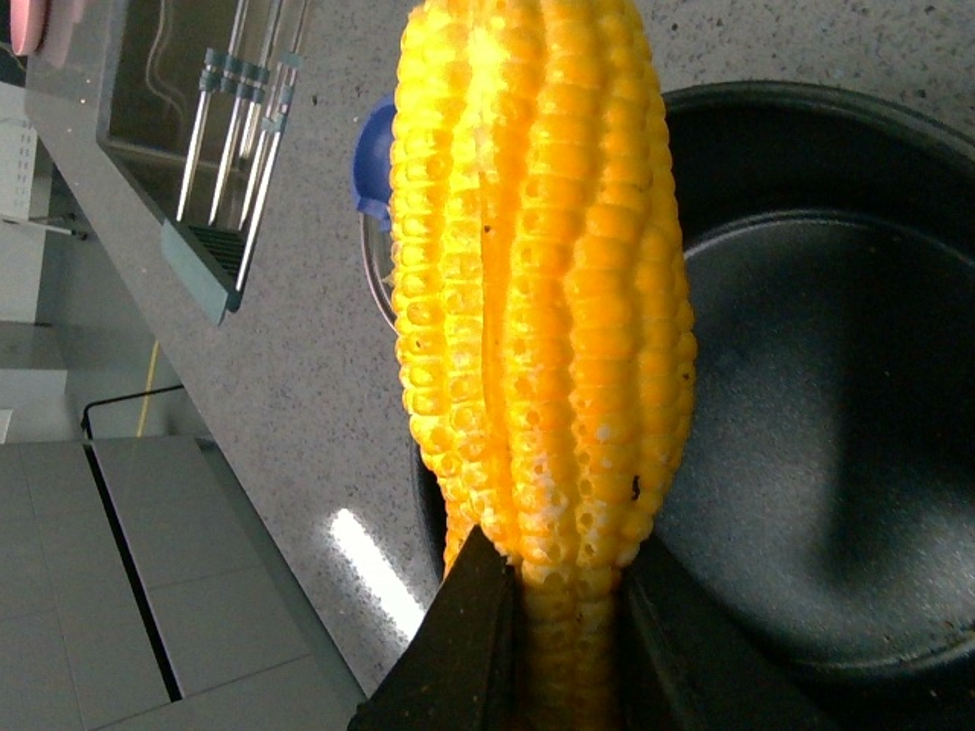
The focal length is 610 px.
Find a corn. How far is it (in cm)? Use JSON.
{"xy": [546, 349], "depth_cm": 7.6}
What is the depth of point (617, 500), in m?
0.077
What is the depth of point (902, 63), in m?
0.173
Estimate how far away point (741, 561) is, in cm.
20.2
